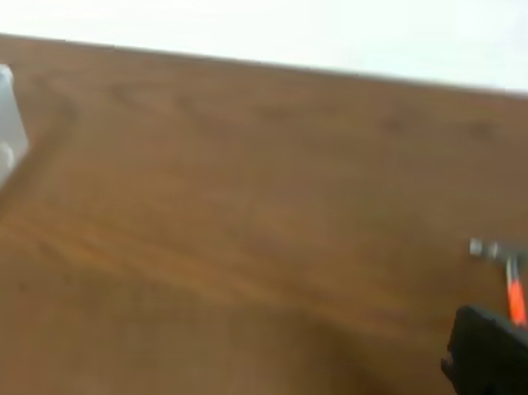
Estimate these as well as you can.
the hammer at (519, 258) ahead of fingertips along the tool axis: 26.9 centimeters
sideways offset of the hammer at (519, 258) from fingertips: Right: 25.7 centimeters
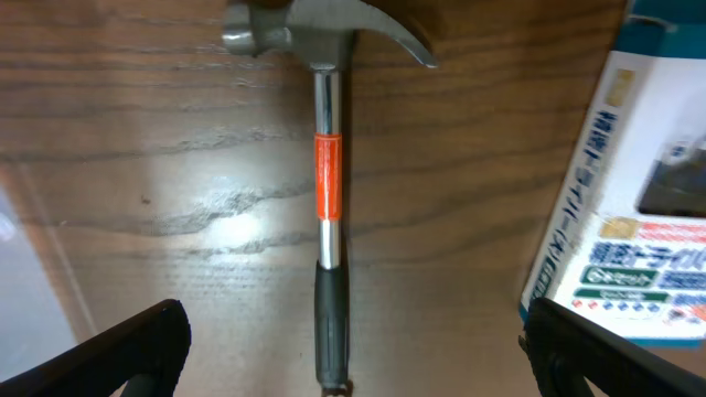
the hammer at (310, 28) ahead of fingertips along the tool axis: 4.7 centimeters
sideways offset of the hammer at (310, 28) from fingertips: Left: 1.2 centimeters
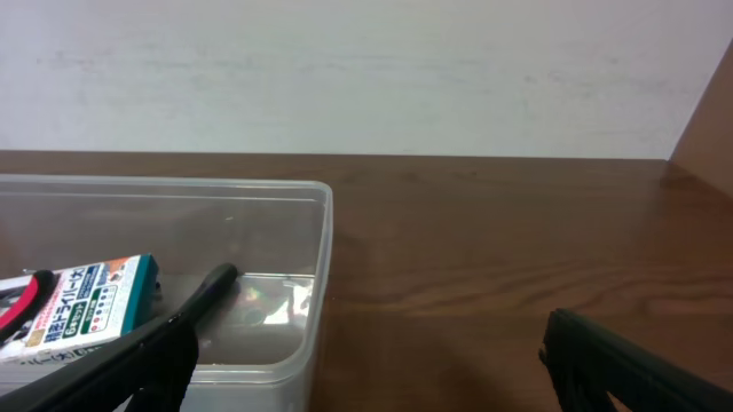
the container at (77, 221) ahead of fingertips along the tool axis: 21.8 centimeters
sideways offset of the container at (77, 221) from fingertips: Left: 25.6 centimeters
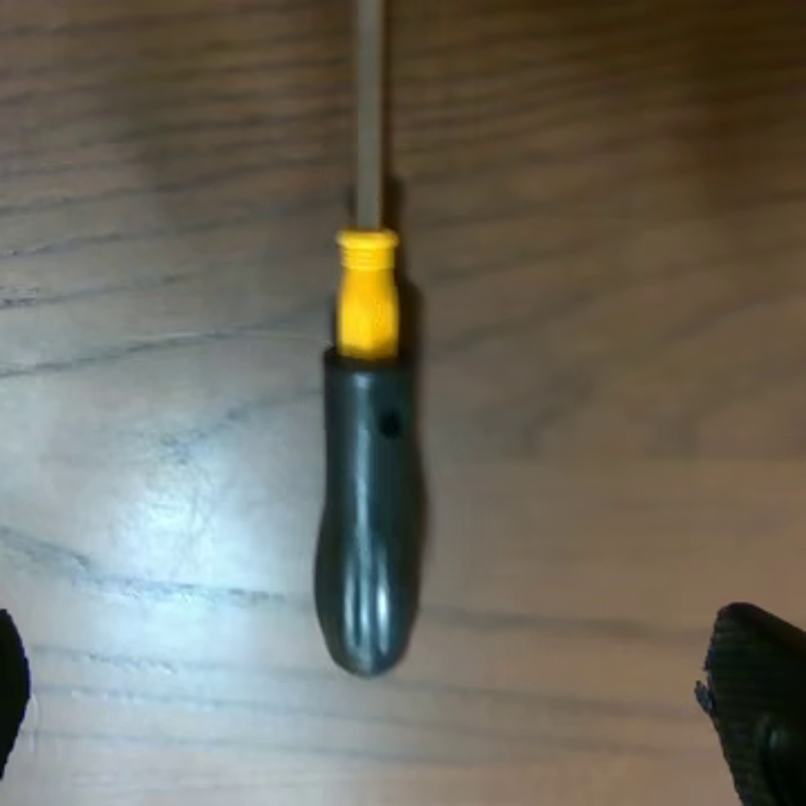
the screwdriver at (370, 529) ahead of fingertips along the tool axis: 5.2 centimeters
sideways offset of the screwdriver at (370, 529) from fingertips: Right: 0.4 centimeters
